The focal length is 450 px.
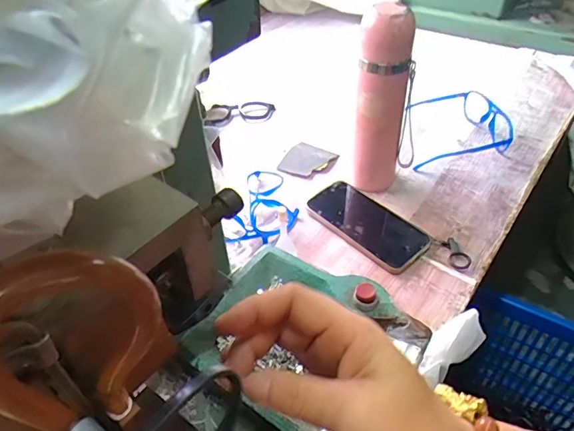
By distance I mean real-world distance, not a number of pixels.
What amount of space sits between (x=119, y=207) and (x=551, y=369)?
1051 millimetres

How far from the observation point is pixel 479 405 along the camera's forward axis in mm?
241

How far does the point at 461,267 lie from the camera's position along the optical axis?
0.537 m

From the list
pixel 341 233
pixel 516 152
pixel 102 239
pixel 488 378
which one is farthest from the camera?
pixel 488 378

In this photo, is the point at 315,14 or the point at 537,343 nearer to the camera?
the point at 537,343

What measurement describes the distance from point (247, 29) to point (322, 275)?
0.833 ft

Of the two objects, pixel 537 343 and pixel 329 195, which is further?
pixel 537 343

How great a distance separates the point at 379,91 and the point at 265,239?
22.8 cm

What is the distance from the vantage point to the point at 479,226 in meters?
0.584

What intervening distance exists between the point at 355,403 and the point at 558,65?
0.903 metres

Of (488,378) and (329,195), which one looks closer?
(329,195)

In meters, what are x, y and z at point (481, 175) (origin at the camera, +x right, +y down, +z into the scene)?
(0.288, -0.060, 0.667)

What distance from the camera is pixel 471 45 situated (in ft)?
3.424

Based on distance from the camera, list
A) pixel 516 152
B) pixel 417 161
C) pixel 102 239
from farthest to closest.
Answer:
pixel 417 161 → pixel 516 152 → pixel 102 239

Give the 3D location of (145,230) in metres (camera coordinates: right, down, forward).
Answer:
(-0.047, 0.005, 0.148)

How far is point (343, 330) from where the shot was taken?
0.234 meters

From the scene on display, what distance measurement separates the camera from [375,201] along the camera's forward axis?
0.619 metres

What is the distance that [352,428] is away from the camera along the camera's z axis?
0.685 ft

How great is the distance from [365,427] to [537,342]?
0.873m

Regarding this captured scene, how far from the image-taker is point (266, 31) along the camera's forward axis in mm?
1228

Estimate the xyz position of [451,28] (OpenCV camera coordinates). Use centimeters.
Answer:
(41.1, -46.8, 112.7)

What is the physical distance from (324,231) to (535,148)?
38.1 cm

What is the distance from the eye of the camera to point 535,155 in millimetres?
695
